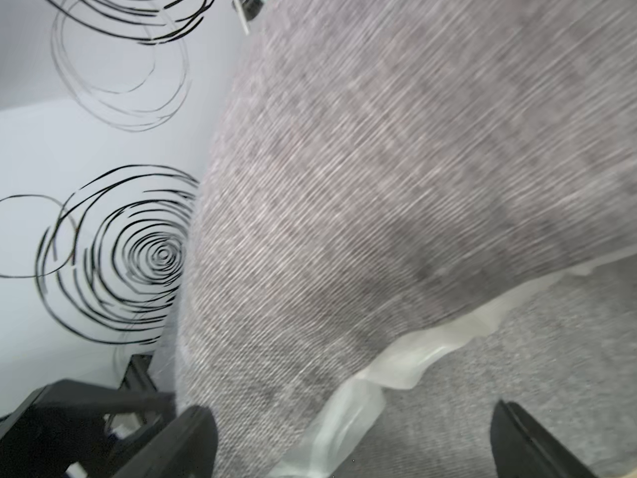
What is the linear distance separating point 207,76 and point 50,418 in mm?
590

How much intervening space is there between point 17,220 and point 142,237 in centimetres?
16.1

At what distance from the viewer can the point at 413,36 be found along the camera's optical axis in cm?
9.5

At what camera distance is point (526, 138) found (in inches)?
3.32

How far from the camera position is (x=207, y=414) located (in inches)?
3.83

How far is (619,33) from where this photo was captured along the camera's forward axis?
0.072 meters

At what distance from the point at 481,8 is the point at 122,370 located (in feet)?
2.474

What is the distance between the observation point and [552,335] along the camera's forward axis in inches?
8.35

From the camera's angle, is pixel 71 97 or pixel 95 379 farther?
pixel 95 379

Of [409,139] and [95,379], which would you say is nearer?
[409,139]

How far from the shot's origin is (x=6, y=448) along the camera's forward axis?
0.591 ft

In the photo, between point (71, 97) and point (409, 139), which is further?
point (71, 97)

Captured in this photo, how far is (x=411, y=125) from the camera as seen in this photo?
0.319 feet

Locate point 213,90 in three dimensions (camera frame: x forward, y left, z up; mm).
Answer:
(664, 199, 267)

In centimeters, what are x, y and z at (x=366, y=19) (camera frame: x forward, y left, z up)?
(10.3, -1.5, 6.4)

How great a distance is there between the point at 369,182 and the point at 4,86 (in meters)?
0.613

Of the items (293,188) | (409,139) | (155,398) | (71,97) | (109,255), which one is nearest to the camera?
(409,139)

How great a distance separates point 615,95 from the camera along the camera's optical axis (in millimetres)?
73

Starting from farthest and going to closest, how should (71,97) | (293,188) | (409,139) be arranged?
(71,97) → (293,188) → (409,139)

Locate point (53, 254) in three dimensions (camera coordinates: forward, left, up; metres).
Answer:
(0.565, 0.406, -0.021)

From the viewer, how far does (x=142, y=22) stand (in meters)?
0.572

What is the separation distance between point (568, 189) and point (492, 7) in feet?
0.163

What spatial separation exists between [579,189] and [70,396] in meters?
0.266
